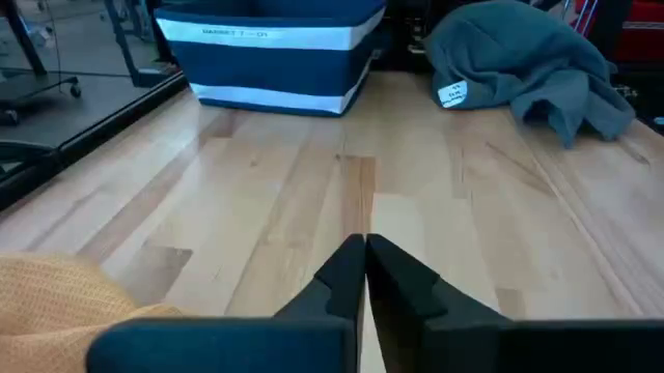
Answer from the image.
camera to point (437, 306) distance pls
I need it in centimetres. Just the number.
6.2
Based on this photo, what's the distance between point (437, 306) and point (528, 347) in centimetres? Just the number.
2.7
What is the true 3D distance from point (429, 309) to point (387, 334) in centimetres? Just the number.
2.4
